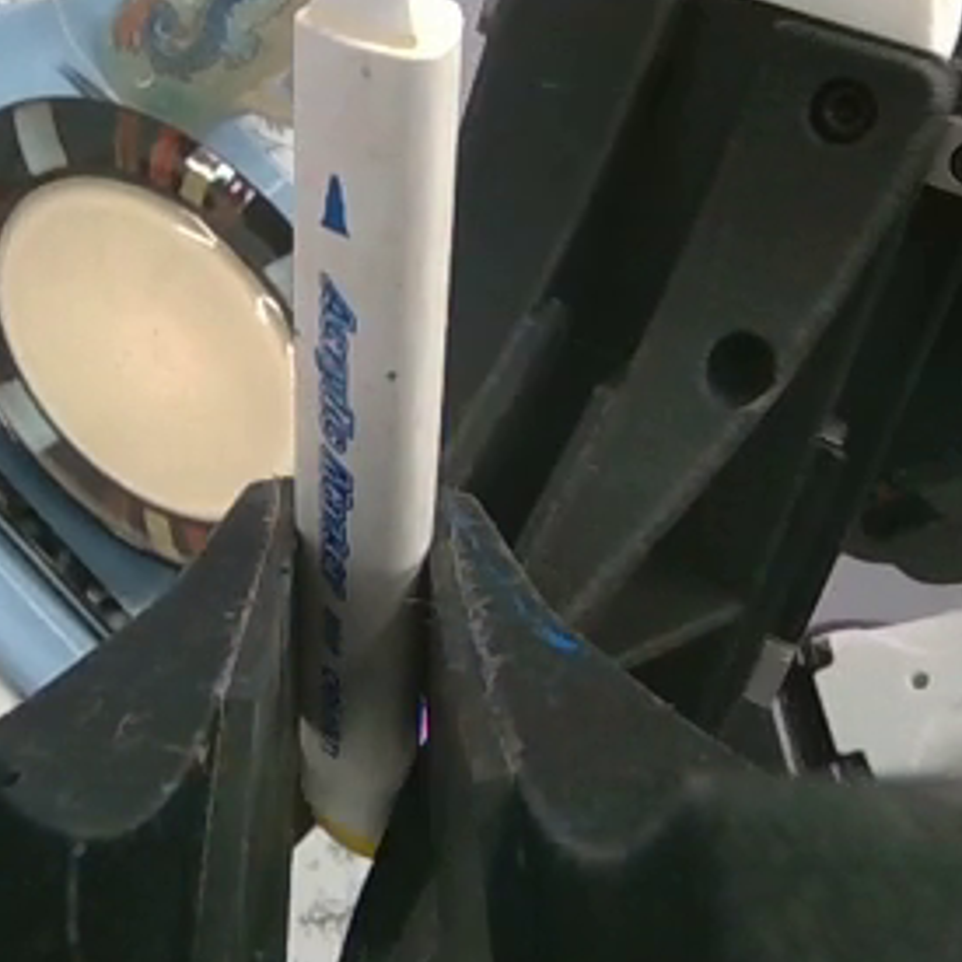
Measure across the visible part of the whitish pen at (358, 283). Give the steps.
True span ≈ 1.2 cm
Endpoints: (295, 283), (446, 283)
Apparent span = 446 - 295 = 151 px
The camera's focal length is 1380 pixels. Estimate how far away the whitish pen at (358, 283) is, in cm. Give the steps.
Distance from the camera = focal length × true span / apparent span = 1380 × 1.2 / 151 = 11.0 cm
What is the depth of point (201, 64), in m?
0.624
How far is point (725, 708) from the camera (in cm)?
18.7
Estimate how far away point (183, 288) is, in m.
0.584
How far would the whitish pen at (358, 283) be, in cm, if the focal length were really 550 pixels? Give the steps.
Distance from the camera = focal length × true span / apparent span = 550 × 1.2 / 151 = 4.4 cm
